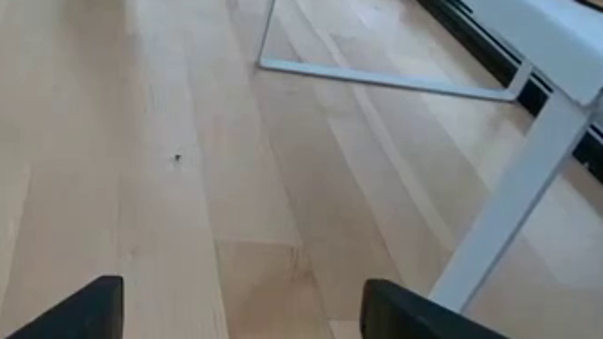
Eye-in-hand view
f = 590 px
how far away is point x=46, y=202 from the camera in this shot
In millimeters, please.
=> 271
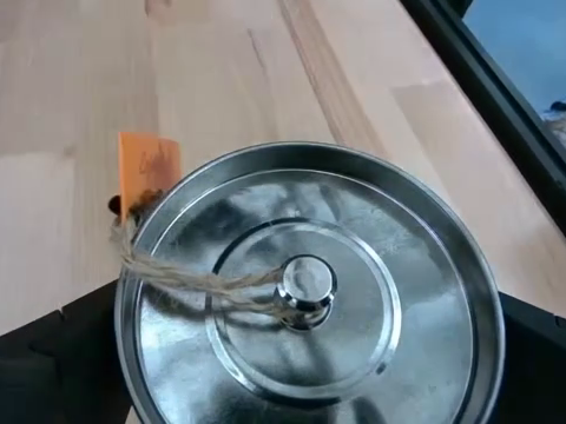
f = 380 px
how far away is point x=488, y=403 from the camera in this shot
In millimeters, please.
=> 75
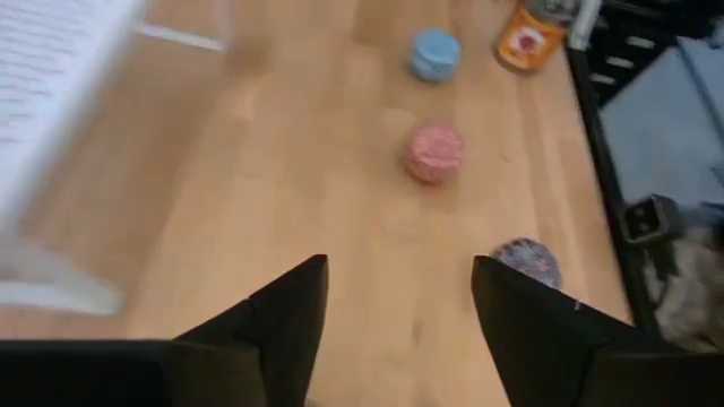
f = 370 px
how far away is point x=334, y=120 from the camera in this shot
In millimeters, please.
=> 421
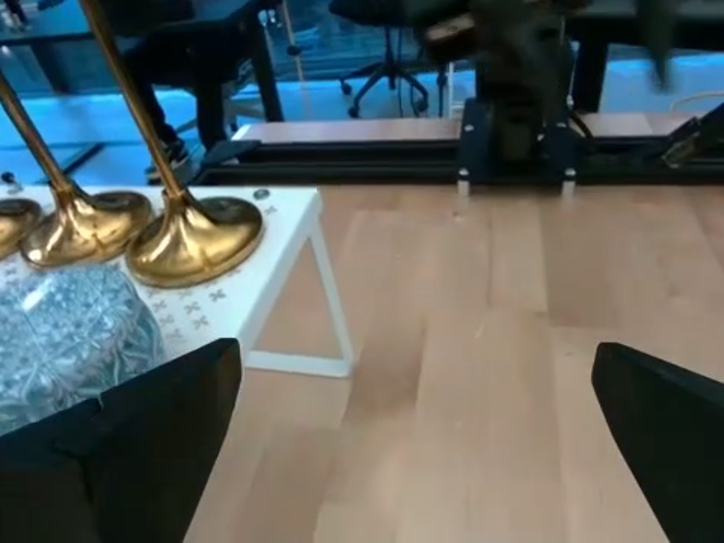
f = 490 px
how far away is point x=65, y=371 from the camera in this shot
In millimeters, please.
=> 136
